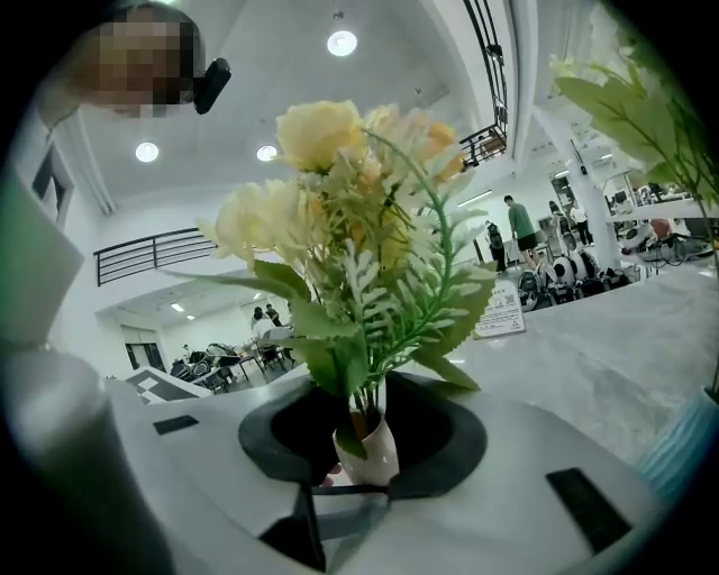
### Not the pixel distance, the real one: how far is point column 240, row 182 from point column 270, row 334? Use a full sentence.
As the crow flies, point column 240, row 182 to point column 270, row 334 is 14.2 feet.

### Which one is more in the foreground, point column 489, row 367 or point column 483, row 344? Use a full sentence.
Out of point column 489, row 367 and point column 483, row 344, closest to the camera is point column 489, row 367.

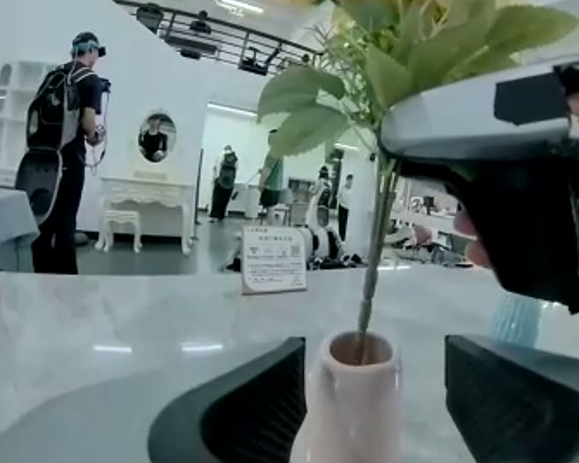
### Not the pixel distance, the real one: how far is point column 391, row 368 from point column 251, row 208? Use a full sentence.
As the crow flies, point column 391, row 368 to point column 251, row 208 is 16.3 feet.

### Which one is more in the foreground, point column 400, row 151 or point column 251, row 208? Use a full sentence.
Out of point column 400, row 151 and point column 251, row 208, closest to the camera is point column 400, row 151.

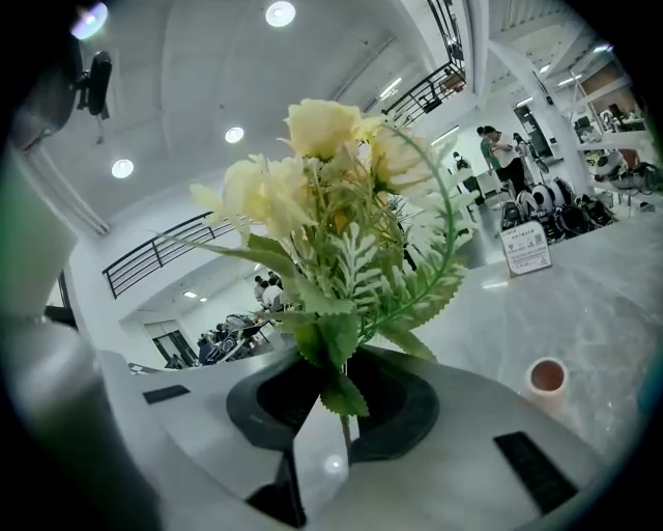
### Not the pixel distance, the real one: how far is point column 215, row 151 from point column 232, row 231? Use a full sentence.
As the crow flies, point column 215, row 151 to point column 232, row 231 is 8.2 feet.

### Which one is more in the foreground, point column 455, row 315 or point column 231, row 161? Use a full sentence.
Out of point column 455, row 315 and point column 231, row 161, closest to the camera is point column 455, row 315.

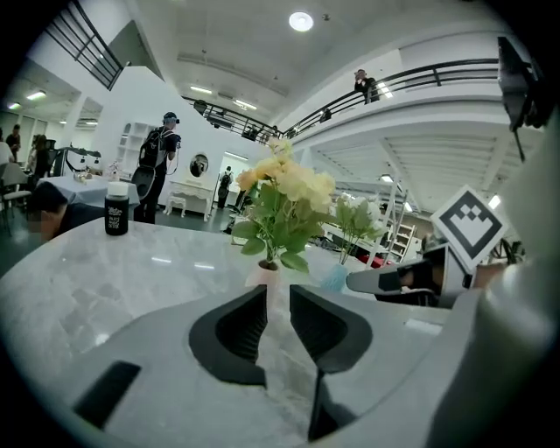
### Not the pixel distance, the real one: how far is point column 280, row 208 from the pale pink vase at pixel column 262, row 273? Use a full sentence.
As the crow flies, point column 280, row 208 to the pale pink vase at pixel column 262, row 273 is 0.3 feet.

### Which one is more in the foreground, point column 239, row 132 or the pale pink vase at pixel column 262, row 273? Use a full sentence.
Out of point column 239, row 132 and the pale pink vase at pixel column 262, row 273, closest to the camera is the pale pink vase at pixel column 262, row 273.

